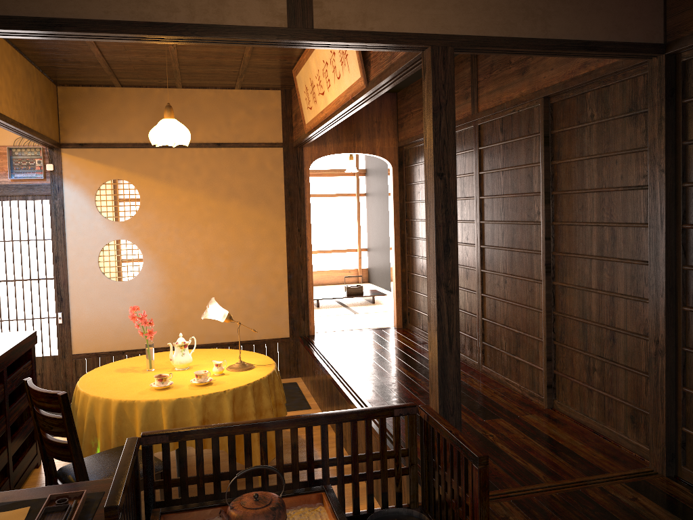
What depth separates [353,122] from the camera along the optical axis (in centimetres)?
643

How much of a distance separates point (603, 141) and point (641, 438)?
1.60 metres

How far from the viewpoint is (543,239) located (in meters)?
3.85

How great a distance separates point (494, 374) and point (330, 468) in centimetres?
143

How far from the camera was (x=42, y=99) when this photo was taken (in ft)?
17.0

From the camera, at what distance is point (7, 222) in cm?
739

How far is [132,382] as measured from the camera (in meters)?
3.89

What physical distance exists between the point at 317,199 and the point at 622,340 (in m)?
12.0

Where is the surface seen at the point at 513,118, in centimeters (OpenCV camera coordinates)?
(117, -87, 419)

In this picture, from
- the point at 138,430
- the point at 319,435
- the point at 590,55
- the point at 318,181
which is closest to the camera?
the point at 590,55

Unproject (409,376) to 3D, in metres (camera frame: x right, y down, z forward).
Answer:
(0.49, 1.06, 4.73)

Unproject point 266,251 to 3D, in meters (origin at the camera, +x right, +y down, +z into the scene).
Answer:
(-0.83, 0.09, 6.28)

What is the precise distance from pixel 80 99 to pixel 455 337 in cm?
476

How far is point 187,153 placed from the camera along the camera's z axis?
604 centimetres

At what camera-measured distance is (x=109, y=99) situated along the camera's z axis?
5.85 metres

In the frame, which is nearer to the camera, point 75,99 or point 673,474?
point 673,474

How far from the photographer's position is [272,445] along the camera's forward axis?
3.90 metres

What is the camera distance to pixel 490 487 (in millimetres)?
2830

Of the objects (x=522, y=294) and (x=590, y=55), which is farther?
(x=522, y=294)

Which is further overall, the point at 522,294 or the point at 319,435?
the point at 319,435

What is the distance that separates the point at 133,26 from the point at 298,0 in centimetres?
64

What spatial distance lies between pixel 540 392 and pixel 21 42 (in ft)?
14.4

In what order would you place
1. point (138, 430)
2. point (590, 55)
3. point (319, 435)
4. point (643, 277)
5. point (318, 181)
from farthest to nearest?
point (318, 181) > point (319, 435) > point (138, 430) > point (643, 277) > point (590, 55)
